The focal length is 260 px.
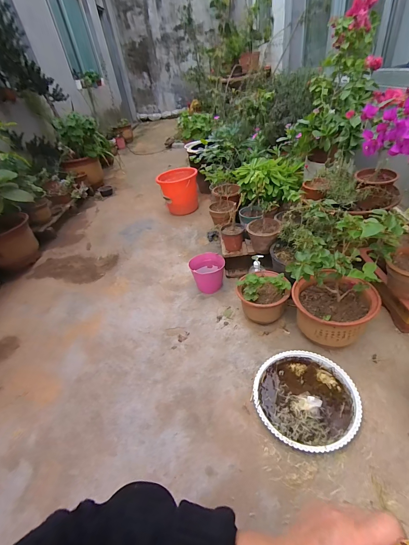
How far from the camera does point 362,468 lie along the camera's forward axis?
28.65 inches

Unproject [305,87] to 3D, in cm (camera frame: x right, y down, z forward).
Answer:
(62.1, -113.2, 159.8)

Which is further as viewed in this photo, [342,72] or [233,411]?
[342,72]

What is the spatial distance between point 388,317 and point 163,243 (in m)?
1.388

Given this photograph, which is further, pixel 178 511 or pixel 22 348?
pixel 22 348

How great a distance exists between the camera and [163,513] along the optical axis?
29.2 cm

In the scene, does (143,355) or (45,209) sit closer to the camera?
(143,355)

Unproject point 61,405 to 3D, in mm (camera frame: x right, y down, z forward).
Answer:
(-536, 500, 1001)

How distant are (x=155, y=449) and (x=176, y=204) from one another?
1.727 metres

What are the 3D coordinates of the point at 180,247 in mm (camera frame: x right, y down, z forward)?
(-161, -170, 1811)

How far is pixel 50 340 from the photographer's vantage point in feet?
4.154

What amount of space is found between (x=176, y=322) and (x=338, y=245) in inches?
29.80

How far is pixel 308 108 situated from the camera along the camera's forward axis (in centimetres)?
162.6

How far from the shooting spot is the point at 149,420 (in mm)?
904

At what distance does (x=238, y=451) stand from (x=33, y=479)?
0.649 m

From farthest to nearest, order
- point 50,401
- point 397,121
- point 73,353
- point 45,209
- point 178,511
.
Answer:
1. point 45,209
2. point 73,353
3. point 50,401
4. point 397,121
5. point 178,511

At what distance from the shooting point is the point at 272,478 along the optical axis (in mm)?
737

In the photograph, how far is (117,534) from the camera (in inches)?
10.74

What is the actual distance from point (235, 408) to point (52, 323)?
100.8cm

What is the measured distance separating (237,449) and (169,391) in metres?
0.306

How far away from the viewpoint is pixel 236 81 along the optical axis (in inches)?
86.43

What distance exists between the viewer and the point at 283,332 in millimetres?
1117

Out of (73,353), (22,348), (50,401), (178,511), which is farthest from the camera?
(22,348)
